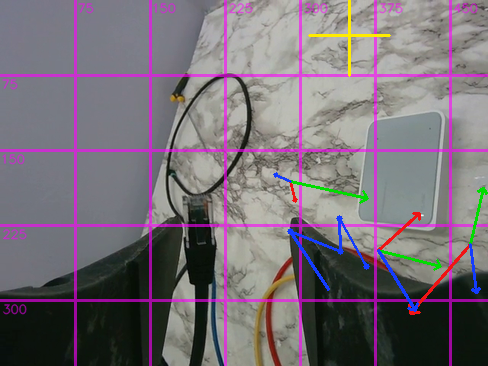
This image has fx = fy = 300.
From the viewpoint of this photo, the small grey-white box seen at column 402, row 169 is 261 mm away.
